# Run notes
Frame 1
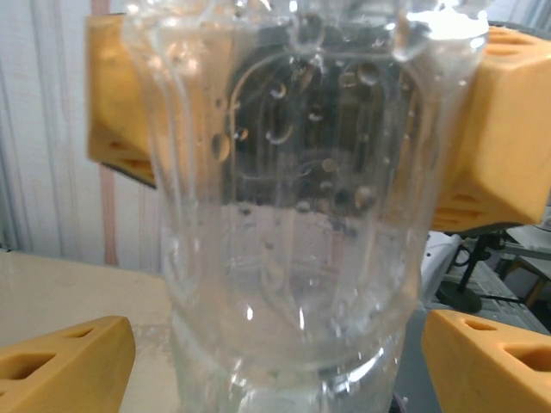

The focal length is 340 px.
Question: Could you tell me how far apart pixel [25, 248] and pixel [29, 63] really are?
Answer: 437 millimeters

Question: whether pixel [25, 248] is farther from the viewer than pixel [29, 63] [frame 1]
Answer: yes

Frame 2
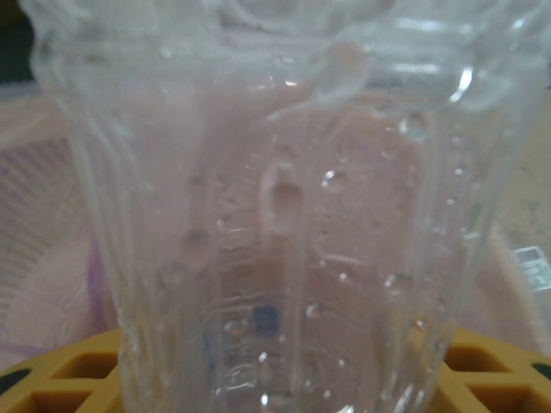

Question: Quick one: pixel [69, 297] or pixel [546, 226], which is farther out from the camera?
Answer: pixel [546, 226]

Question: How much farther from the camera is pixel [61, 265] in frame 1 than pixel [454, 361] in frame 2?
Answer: 648 millimeters

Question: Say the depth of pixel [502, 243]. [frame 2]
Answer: 462 millimeters

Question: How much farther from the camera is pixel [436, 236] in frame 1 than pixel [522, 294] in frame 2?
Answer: 59 millimeters

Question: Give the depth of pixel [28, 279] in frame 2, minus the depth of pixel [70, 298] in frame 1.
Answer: -449 millimeters

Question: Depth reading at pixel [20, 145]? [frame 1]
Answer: 698 millimeters

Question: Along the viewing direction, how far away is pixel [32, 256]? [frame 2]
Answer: 186 millimeters

